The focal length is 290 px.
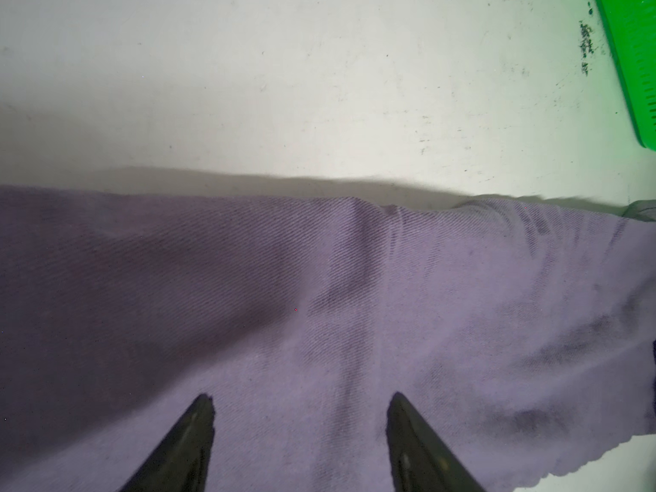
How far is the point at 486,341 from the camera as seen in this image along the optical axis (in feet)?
0.66

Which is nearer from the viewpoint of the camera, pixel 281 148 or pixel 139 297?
pixel 139 297

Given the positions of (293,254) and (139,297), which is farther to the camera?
(293,254)

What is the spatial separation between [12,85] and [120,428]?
12.5 cm

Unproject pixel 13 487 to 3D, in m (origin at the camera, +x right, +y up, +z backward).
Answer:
(-0.101, -0.073, -0.083)

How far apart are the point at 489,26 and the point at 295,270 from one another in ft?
0.77

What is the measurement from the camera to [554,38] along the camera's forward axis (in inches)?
10.76

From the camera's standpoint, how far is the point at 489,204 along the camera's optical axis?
0.21 m

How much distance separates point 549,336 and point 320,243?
0.19 meters

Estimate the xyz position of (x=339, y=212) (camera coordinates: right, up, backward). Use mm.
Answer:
(5, 15, -142)

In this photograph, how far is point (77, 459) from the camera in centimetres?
9.1

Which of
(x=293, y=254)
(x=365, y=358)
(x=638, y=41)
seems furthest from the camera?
(x=638, y=41)

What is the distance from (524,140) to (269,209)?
0.769 ft

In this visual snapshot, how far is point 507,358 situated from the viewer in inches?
8.25

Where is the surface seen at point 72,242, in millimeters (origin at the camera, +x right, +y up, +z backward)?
(-80, 1, -83)

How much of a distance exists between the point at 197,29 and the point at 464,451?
0.25m

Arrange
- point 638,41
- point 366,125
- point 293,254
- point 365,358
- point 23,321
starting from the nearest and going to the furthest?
point 23,321, point 293,254, point 365,358, point 366,125, point 638,41

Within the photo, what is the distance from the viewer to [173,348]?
0.10m

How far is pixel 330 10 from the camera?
6.35 inches

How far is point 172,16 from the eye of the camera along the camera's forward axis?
0.12 metres

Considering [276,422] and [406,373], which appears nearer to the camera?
[276,422]

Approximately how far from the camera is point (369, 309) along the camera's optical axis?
0.487 ft

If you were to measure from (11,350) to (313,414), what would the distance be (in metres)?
0.12
